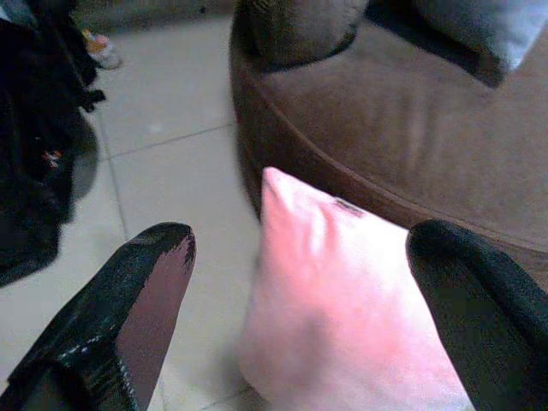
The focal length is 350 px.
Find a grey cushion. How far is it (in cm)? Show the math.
Pixel: (295, 32)
Edges: (253, 32), (354, 32)
Size in the image = 354 - 253 = 101 px
Actual size ≈ 11.0 cm
Distance = focal length * actual size / size in the image = 350 * 11.0 / 101 = 38.1 cm
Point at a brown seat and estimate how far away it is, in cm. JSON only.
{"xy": [383, 124], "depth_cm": 33.8}
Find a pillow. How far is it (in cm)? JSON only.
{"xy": [339, 336], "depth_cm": 31.1}
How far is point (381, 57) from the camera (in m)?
0.38
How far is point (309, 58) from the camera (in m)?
0.39
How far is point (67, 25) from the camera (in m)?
0.81
